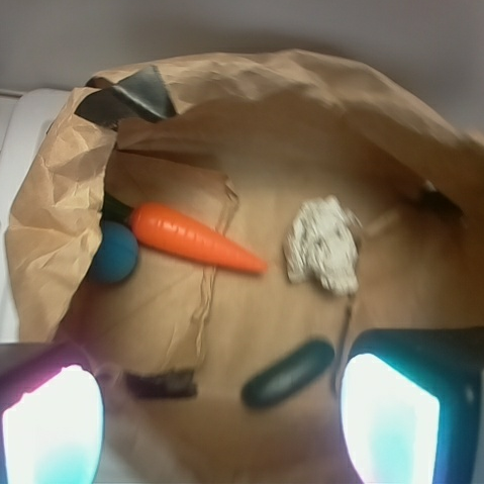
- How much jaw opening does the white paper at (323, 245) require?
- 0.047 meters
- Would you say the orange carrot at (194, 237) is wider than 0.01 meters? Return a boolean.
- True
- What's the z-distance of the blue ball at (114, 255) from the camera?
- 0.202 meters
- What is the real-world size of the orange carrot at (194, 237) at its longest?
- 0.097 meters
